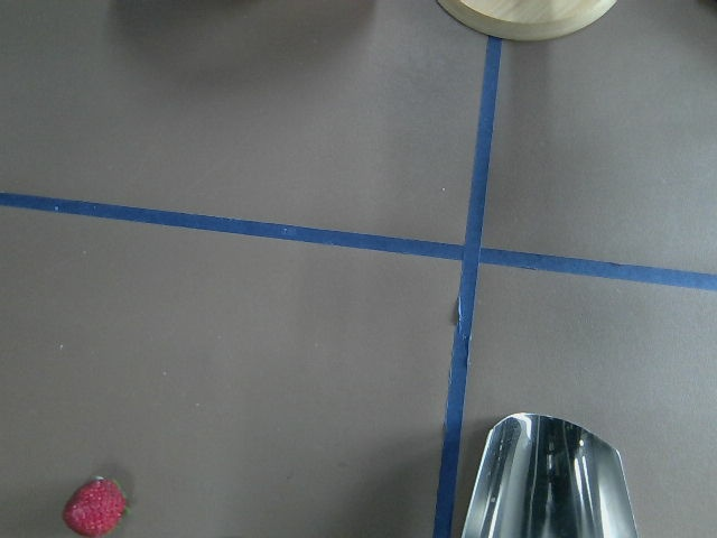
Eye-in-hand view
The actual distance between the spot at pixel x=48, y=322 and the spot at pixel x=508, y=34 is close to 370 mm.
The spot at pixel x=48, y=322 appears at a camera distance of 345 mm.
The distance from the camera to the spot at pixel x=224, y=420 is 322 mm.
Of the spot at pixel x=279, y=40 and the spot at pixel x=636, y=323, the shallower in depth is the spot at pixel x=636, y=323.
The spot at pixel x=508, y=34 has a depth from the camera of 361 mm.
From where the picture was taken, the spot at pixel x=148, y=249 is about 351 mm away.
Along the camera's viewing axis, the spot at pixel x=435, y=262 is 334 mm out.
